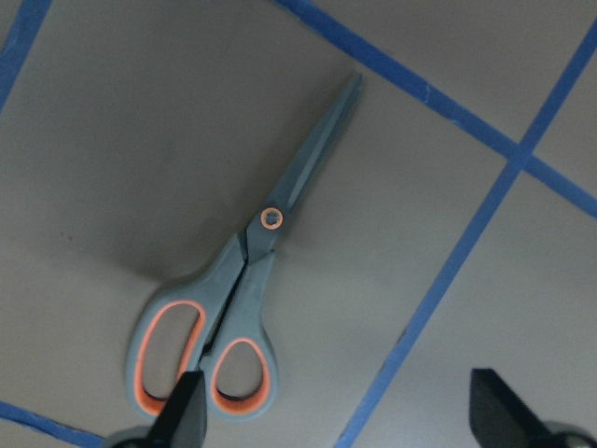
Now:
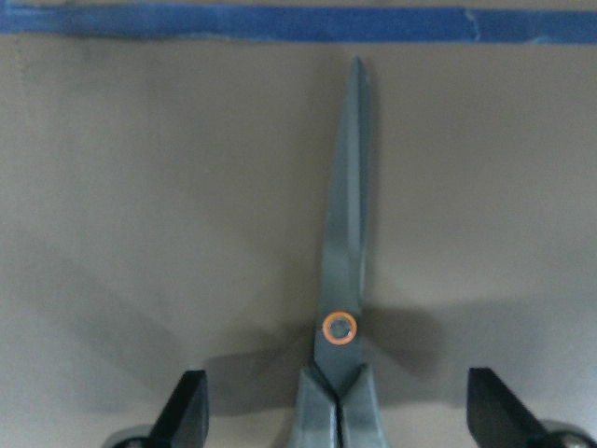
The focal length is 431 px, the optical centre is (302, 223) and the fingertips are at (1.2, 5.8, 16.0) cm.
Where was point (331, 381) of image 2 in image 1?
[250, 247]
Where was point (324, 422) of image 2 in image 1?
[233, 269]
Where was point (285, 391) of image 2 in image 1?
[219, 240]
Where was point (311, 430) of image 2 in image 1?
[223, 269]
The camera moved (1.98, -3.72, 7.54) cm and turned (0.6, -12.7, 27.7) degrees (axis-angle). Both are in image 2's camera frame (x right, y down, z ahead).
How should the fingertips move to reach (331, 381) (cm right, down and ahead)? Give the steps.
Same point in image 1: (250, 247)
Lens distortion: small
Without the rotation = (250, 247) rotated by (-0.6, 12.7, -27.7) degrees = (361, 250)
Parallax in y = 250 - 381 = -131 px
Pixels from centre = 250 - 223 = 27 px
Depth = (focal length × move down - pixels from centre × move ahead) / parallax = (431 × (-3.72) - 27 × 7.54) / (-131) = (-1603.32 - 203.58) / (-131) = -1806.9 / (-131) = 13.8 cm
Right of the camera = (x - centre x) × depth / focal length = (331 - 302) × 13.8 / 431 = 0.9 cm
Down from the camera = (y - centre y) × depth / focal length = (381 - 223) × 13.8 / 431 = 5.1 cm
From the fingertips = (right, down, depth) - fingertips = (0.9, 5.1, 13.8) - (1.2, 5.8, 16.0) = (-0.3, -0.7, -2.2) cm
Is that point where the fingertips would close? maybe
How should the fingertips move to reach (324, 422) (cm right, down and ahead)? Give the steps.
Same point in image 1: (233, 269)
Lens distortion: small
Without the rotation = (233, 269) rotated by (-0.6, 12.7, -27.7) degrees = (356, 277)
Parallax in y = 277 - 422 = -145 px
Pixels from centre = 277 - 223 = 54 px
Depth = (focal length × move down - pixels from centre × move ahead) / parallax = (431 × (-3.72) - 54 × 7.54) / (-145) = (-1603.32 - 407.16) / (-145) = -2010.48 / (-145) = 13.9 cm
Right of the camera = (x - centre x) × depth / focal length = (324 - 302) × 13.9 / 431 = 0.7 cm
Down from the camera = (y - centre y) × depth / focal length = (422 - 223) × 13.9 / 431 = 6.4 cm
From the fingertips = (right, down, depth) - fingertips = (0.7, 6.4, 13.9) - (1.2, 5.8, 16.0) = (-0.5, 0.6, -2.1) cm
Is that point where the fingertips would close? yes
